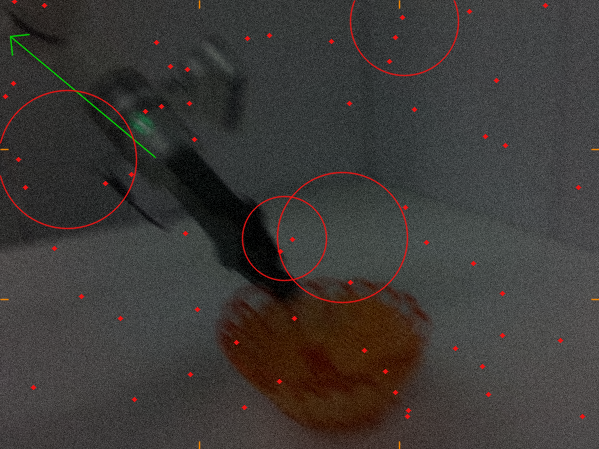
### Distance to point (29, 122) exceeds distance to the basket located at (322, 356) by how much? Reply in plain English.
Compared with the basket located at (322, 356), point (29, 122) is farther from the lens by 62.3 centimeters.

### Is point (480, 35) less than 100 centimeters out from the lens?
yes

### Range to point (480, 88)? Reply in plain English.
In camera coordinates, point (480, 88) has a depth of 68.1 centimeters.

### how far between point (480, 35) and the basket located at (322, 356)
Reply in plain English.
The distance of point (480, 35) from the basket located at (322, 356) is about 45.2 centimeters.

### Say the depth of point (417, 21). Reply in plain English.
From the viewpoint of this photo, point (417, 21) is 76.6 centimeters away.

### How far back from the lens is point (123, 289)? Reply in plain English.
The camera sees point (123, 289) at a depth of 58.7 centimeters.

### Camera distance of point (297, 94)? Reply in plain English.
The camera sees point (297, 94) at a depth of 87.8 centimeters.

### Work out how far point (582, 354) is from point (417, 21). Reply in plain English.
In the real scene, point (582, 354) and point (417, 21) are separated by 51.7 centimeters, point to point.

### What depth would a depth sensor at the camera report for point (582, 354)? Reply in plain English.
The camera sees point (582, 354) at a depth of 40.1 centimeters.

